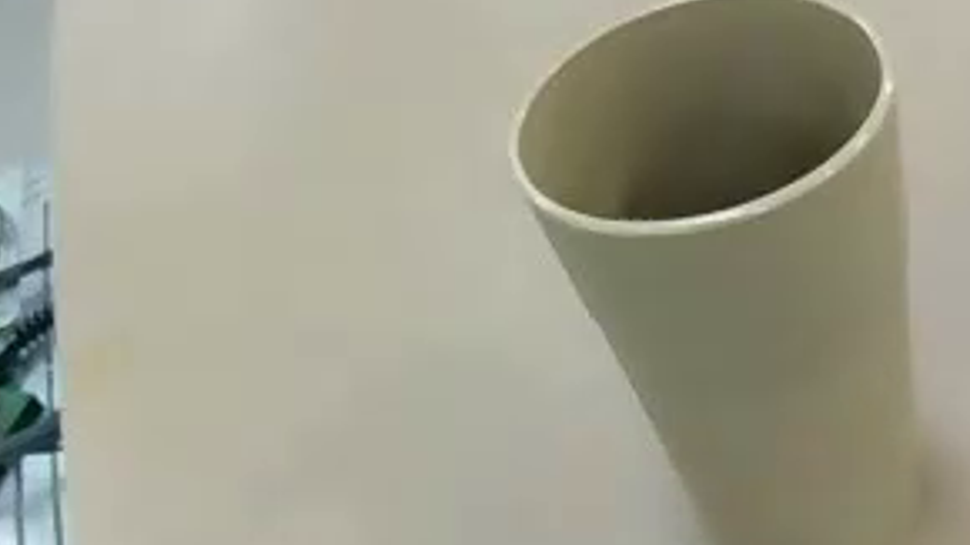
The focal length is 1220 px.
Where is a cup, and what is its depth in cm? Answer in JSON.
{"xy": [730, 289], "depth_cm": 24.5}
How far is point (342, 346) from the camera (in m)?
0.491
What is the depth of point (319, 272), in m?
0.529
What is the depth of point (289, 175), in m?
0.589
